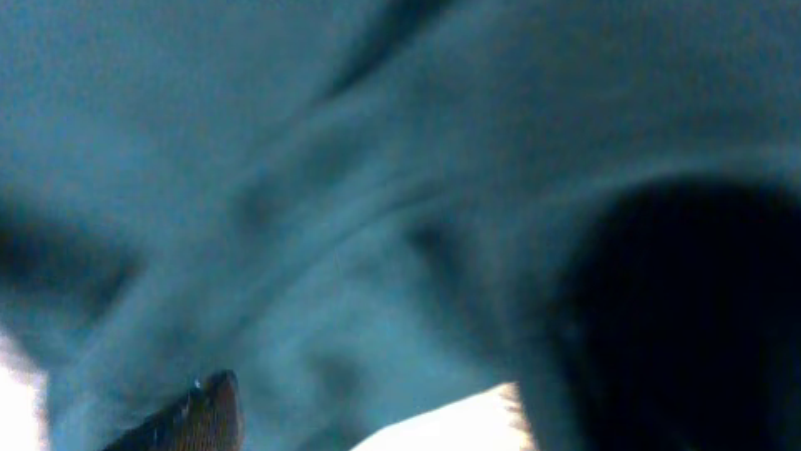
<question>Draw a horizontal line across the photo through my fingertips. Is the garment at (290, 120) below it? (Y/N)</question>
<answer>N</answer>
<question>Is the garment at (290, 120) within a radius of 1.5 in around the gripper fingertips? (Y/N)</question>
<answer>N</answer>
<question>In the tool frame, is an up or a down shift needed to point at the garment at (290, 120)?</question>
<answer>up</answer>
